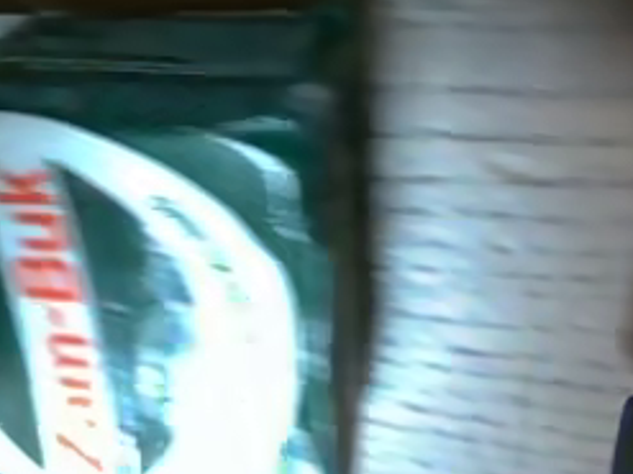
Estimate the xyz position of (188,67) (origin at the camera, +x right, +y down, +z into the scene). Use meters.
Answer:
(-0.012, -0.016, 0.079)

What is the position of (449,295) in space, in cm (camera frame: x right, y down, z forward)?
(1.7, 0.7, 11.1)

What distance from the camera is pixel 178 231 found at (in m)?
0.082

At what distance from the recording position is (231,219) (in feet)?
0.263

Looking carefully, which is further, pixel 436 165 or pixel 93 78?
pixel 436 165

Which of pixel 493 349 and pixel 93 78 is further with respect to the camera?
pixel 493 349

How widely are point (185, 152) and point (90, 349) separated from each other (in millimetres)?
28

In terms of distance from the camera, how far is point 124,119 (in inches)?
3.00

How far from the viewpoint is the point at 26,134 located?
78mm

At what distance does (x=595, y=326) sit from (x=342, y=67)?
4.8 cm

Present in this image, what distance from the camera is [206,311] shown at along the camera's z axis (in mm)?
86

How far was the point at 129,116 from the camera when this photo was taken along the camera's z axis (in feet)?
0.250

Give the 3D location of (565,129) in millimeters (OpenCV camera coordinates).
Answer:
(27, -12, 97)

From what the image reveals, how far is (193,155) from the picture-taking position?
7.7cm

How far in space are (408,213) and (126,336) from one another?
0.038 meters

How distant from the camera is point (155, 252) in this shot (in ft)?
0.274

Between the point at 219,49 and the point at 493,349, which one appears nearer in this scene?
the point at 219,49

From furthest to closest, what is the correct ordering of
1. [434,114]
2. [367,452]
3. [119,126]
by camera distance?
[367,452], [434,114], [119,126]

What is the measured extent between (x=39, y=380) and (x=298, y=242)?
0.037 m

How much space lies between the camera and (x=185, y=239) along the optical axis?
82 millimetres

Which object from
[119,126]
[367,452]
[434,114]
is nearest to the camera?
[119,126]

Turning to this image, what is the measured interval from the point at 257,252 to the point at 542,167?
0.122 ft
